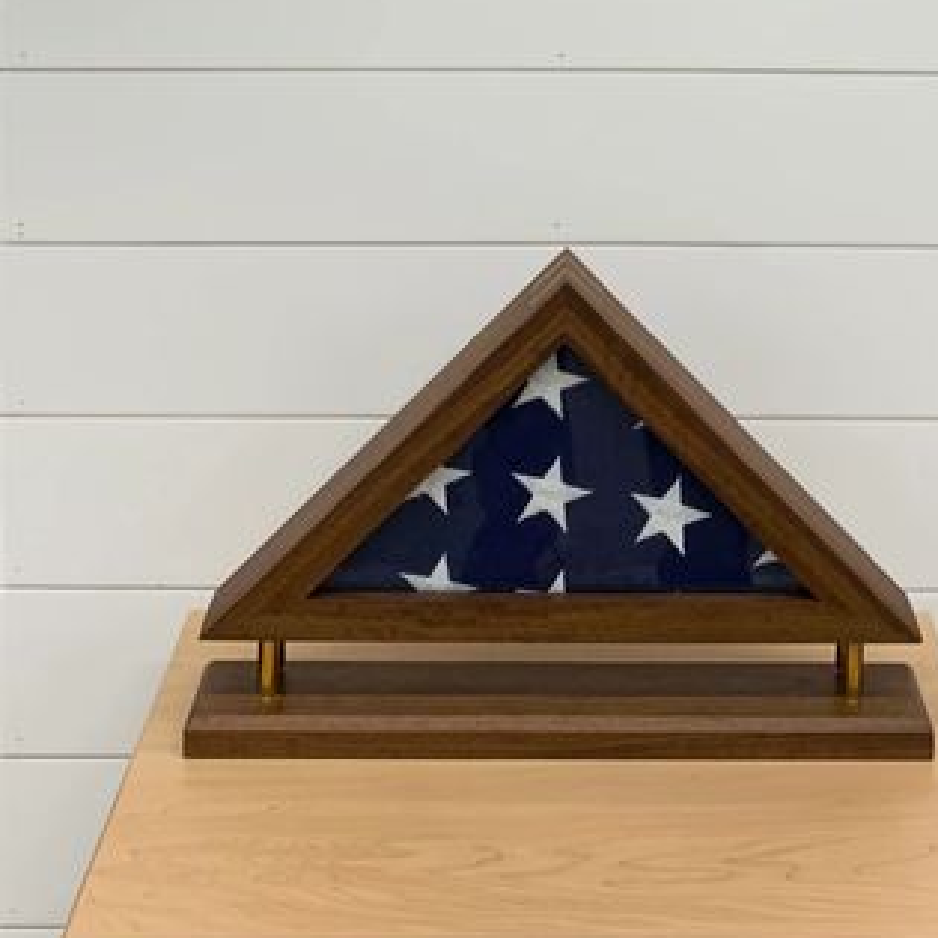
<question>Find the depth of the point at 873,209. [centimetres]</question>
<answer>From where the picture was taken, the point at 873,209 is about 252.4 centimetres away.</answer>
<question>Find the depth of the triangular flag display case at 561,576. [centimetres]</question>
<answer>From where the picture was taken, the triangular flag display case at 561,576 is about 229.1 centimetres away.</answer>
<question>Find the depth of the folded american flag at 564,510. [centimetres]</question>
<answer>From where the picture was taken, the folded american flag at 564,510 is about 228.9 centimetres away.</answer>
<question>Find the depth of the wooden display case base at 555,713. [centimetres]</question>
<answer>From where the picture was taken, the wooden display case base at 555,713 is about 227.4 centimetres away.</answer>
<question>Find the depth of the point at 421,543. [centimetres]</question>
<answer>From where the picture was taken, the point at 421,543 is about 228.6 centimetres away.</answer>
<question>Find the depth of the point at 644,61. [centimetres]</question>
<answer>From where the picture was taken, the point at 644,61 is about 251.7 centimetres away.</answer>
